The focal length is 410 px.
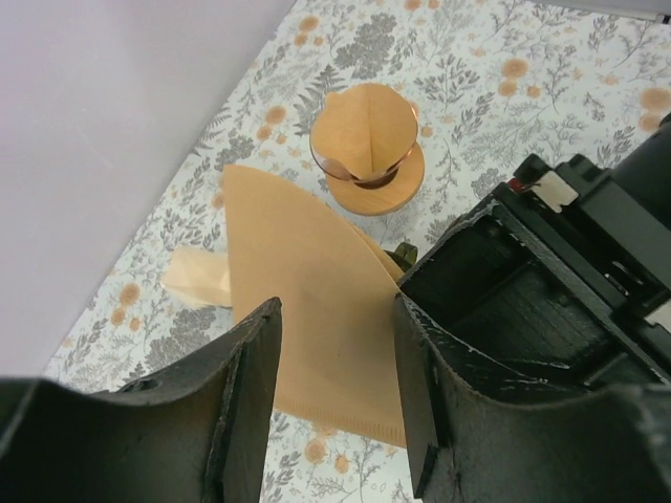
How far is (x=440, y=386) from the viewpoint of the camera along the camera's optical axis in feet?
0.260

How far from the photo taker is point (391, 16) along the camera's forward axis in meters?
0.759

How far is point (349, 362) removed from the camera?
6.67 inches

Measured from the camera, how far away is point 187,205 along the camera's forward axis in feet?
2.397

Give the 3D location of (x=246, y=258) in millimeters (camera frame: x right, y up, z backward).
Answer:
(-42, -3, -184)

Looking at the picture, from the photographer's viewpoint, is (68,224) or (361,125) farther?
(68,224)

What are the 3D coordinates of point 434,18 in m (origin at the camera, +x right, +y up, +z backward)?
(0.167, 0.421, -0.732)

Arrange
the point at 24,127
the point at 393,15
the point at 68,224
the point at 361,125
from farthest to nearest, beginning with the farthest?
the point at 393,15, the point at 68,224, the point at 24,127, the point at 361,125

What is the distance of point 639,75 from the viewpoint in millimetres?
600

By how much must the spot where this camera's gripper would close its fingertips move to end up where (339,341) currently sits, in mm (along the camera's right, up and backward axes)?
(1, -17, -21)

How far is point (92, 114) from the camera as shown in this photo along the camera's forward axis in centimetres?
59.9

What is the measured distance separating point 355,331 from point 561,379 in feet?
0.243

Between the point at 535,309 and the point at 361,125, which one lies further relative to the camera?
the point at 361,125

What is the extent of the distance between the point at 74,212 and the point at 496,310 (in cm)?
68.6

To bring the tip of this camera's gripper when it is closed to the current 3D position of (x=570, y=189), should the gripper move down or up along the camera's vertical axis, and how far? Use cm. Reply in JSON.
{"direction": "up", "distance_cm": 3.6}

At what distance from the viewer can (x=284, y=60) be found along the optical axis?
78.9cm

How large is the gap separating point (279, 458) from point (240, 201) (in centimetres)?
47.6

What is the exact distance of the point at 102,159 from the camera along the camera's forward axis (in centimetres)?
63.8

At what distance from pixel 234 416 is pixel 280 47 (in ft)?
2.790

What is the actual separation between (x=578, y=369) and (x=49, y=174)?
0.685 m

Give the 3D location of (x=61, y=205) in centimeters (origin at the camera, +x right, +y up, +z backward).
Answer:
(-42.3, 7.1, -61.3)

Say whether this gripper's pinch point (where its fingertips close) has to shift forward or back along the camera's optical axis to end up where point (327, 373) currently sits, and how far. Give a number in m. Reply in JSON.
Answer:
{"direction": "forward", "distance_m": 0.026}

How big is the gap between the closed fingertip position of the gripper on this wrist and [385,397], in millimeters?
47

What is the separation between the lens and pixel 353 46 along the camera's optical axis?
75.7 cm

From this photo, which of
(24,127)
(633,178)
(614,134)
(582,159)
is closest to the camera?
(582,159)

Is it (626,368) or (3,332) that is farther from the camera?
(3,332)

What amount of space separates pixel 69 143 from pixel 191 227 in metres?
0.215
